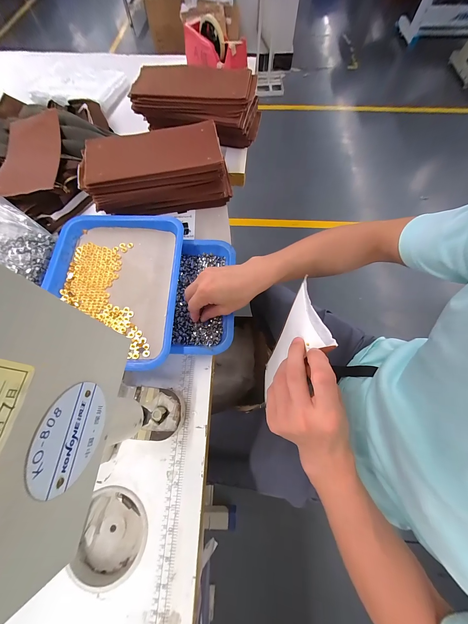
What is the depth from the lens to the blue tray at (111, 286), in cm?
39.1
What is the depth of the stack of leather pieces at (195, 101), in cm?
52.1
